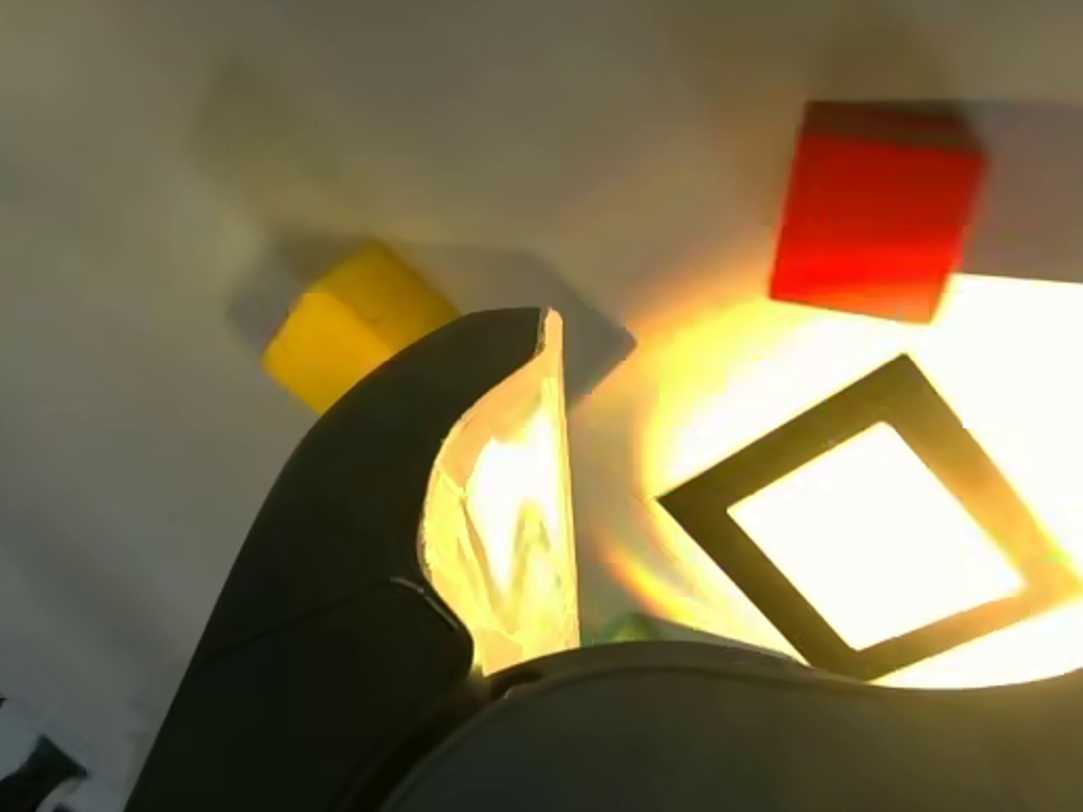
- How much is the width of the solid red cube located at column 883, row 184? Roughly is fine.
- 41mm
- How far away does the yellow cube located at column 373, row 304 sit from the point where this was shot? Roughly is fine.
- 253mm
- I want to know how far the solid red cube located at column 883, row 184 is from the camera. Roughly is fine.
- 193mm
